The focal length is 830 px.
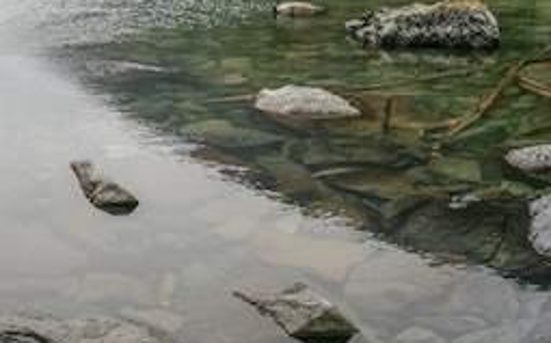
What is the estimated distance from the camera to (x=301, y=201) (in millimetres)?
13910

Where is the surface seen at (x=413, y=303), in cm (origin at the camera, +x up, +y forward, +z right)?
(-163, 1043, 170)

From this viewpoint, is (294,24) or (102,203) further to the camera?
(294,24)

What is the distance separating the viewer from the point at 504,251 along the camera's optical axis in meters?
11.9

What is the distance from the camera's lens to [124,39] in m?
33.0

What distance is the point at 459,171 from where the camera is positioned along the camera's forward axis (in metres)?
15.6

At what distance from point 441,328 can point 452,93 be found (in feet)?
45.9

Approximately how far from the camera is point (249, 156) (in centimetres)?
1647

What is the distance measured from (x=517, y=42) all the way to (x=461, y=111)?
13.4m

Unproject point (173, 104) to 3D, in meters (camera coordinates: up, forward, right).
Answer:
(1.75, 21.34, -2.66)

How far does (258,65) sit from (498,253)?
16400 mm

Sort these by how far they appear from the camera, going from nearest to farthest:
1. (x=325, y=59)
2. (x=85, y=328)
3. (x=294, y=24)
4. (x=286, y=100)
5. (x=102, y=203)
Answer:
(x=85, y=328) < (x=102, y=203) < (x=286, y=100) < (x=325, y=59) < (x=294, y=24)

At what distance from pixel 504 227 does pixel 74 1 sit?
4335cm

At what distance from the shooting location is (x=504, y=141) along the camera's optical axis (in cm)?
1774

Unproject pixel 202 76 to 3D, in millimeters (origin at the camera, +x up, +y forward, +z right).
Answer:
(2928, 25170, -2271)

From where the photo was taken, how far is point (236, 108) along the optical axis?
20618mm

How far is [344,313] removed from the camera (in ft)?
33.1

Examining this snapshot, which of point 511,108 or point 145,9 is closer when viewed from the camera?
point 511,108

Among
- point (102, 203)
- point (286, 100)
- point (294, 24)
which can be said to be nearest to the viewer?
point (102, 203)

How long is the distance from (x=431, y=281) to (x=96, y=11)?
121 ft

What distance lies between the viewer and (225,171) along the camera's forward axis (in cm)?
1550

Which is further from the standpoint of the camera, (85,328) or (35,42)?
(35,42)

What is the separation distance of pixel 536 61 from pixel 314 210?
16967 mm
